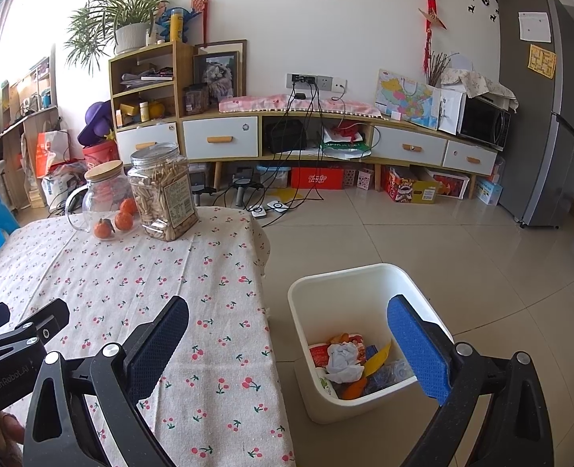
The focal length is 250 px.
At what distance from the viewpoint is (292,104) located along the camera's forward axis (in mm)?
1042

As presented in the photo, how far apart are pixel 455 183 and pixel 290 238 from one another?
1.155 meters

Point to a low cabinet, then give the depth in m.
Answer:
(329, 138), 1.141 m

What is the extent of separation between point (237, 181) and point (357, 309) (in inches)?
33.82

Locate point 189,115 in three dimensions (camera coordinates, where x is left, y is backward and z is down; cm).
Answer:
(46.8, -101.7, -56.2)

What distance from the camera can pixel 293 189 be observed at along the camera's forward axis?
1268 millimetres

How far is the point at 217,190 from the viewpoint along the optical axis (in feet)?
3.936

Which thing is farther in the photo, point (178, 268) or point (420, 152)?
point (420, 152)

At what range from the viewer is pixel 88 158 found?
1033mm

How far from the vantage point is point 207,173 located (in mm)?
1161

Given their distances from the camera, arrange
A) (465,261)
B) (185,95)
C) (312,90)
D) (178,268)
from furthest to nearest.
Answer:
(312,90) > (185,95) > (465,261) > (178,268)

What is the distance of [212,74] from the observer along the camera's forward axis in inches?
43.25

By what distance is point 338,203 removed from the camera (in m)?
1.176

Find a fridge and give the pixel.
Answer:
[548, 110]

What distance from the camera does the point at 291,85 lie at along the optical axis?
118.5 centimetres

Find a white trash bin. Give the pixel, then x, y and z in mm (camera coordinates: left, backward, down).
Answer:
(317, 289), at (-52, -409, 95)

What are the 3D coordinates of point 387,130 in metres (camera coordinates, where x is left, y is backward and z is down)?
(-0.499, -1.079, -0.510)

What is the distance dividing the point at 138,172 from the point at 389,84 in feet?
4.592

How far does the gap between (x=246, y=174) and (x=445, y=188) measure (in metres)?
1.188

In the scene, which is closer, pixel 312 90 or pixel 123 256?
pixel 123 256
